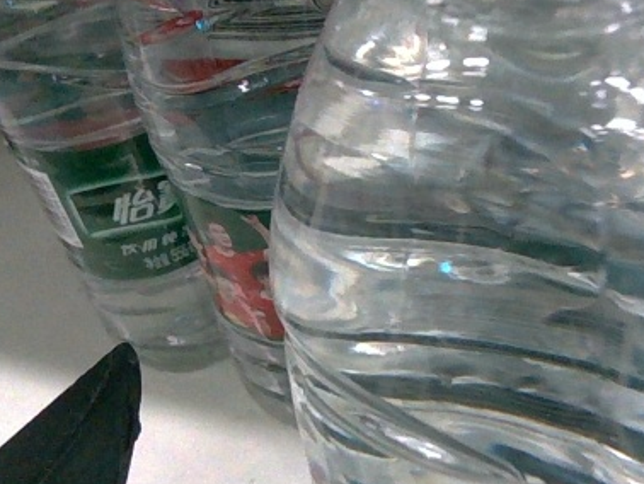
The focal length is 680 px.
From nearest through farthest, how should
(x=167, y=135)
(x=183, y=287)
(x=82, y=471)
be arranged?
(x=82, y=471), (x=167, y=135), (x=183, y=287)

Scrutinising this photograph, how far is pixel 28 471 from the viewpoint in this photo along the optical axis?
2.94 inches

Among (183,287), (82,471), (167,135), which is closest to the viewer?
(82,471)

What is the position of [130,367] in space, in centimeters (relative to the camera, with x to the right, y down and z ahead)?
(-2.7, 1.8, 9.8)

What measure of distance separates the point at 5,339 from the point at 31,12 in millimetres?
174

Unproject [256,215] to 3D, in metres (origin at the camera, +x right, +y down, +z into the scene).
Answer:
(-0.016, -0.006, 0.163)

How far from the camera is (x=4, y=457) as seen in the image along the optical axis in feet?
0.250

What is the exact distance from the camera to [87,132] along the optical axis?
0.186 meters

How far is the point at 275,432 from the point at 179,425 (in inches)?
1.43

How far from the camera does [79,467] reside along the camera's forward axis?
8.2 centimetres

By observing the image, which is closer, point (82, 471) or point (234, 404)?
point (82, 471)

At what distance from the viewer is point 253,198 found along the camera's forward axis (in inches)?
6.31

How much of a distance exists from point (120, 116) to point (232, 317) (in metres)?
0.066

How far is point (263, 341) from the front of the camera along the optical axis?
0.207 m

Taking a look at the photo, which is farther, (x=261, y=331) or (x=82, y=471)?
(x=261, y=331)

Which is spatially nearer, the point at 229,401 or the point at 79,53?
the point at 79,53

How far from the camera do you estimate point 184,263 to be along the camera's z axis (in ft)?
0.743

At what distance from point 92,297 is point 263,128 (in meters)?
0.126

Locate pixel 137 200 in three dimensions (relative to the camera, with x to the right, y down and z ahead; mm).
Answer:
(-55, -12, 203)

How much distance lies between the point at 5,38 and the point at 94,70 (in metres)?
0.023

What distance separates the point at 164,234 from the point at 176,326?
0.157 ft

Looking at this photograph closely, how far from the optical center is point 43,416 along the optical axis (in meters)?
0.083

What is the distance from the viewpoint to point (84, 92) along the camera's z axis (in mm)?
180
